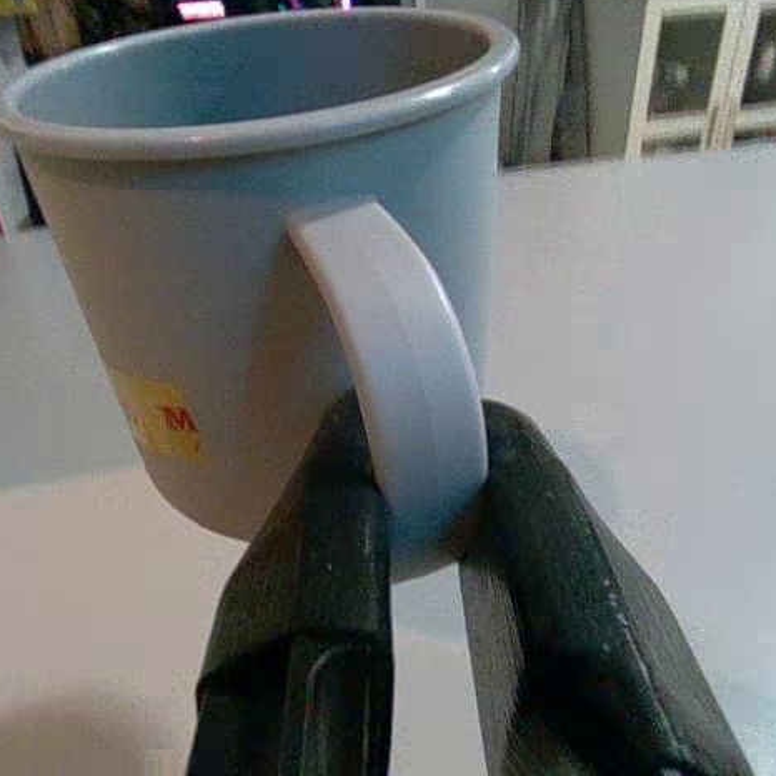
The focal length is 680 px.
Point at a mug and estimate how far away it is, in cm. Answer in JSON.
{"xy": [267, 189], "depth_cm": 8.2}
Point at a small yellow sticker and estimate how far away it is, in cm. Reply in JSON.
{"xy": [160, 417], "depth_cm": 11.7}
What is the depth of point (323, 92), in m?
0.151
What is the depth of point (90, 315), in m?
0.113
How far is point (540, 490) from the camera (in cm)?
7.0
